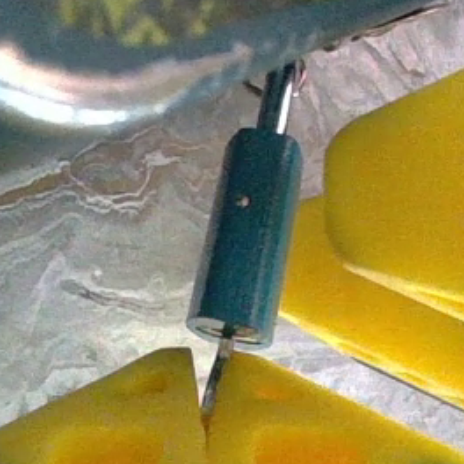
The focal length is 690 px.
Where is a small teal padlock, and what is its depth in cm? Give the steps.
Position in the image: (245, 224)
Opposite edges: (217, 194), (294, 210)
Apparent size = √((294 − 217)² + (210 − 194)²) = 79 px
Physical size ≈ 1.1 cm
Distance = focal length × physical size / apparent size = 690 × 1.1 / 79 = 9.6 cm
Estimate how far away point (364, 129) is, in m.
0.075
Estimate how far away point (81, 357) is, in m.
0.120
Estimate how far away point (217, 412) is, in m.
0.074
